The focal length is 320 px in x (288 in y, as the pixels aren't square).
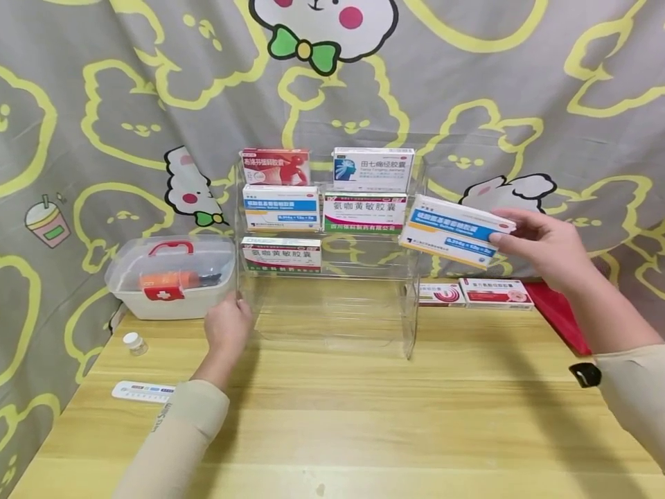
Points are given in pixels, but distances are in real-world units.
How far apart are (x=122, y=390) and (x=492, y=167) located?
74.9 cm

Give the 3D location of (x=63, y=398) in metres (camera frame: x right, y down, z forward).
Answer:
(-0.450, 0.276, 0.520)

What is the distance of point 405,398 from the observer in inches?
21.17

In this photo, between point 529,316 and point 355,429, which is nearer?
point 355,429

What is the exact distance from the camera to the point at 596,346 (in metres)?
0.359

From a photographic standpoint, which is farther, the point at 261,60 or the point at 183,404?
the point at 261,60

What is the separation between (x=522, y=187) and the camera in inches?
23.36

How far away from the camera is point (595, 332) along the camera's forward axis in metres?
0.355

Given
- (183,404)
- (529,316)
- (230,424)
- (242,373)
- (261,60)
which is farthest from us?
(529,316)

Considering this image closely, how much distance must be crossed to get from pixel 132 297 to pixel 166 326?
9.6cm

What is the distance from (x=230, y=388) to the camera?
1.784 feet

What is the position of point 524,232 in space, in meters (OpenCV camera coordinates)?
(0.248, -0.024, 0.427)

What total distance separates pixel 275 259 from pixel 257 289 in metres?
0.209

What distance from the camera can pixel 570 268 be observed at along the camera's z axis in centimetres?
36.0

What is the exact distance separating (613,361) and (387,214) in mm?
340

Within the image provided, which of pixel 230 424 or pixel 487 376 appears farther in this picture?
pixel 487 376

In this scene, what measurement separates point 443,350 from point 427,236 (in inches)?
11.43

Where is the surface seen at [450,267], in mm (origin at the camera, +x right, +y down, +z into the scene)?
(272, 47, 752)

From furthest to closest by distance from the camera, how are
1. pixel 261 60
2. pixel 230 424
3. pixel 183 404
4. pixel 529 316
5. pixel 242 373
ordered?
pixel 529 316 > pixel 242 373 > pixel 230 424 > pixel 261 60 > pixel 183 404

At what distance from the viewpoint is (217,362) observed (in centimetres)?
43.8

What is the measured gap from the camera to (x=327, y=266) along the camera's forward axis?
734mm

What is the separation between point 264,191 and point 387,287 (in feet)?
1.252

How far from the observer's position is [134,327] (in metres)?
0.651
